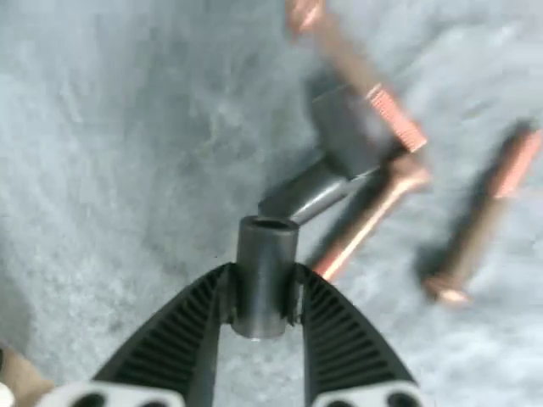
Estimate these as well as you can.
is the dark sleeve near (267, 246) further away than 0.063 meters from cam Yes
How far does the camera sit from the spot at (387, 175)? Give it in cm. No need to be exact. 15 centimeters
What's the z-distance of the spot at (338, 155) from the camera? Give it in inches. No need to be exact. 6 inches
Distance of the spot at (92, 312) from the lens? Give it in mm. 178 millimeters
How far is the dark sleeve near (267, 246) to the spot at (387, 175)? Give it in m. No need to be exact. 0.07 meters
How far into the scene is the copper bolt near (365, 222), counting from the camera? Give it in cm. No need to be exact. 15 centimeters
